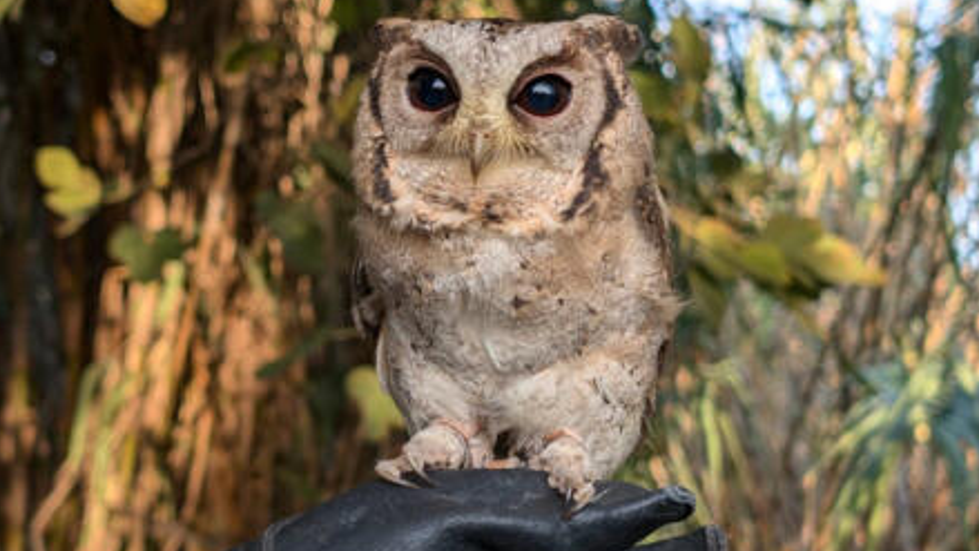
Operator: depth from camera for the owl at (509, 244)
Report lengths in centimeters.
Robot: 76.4 cm
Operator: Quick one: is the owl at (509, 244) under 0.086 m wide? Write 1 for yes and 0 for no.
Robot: 0
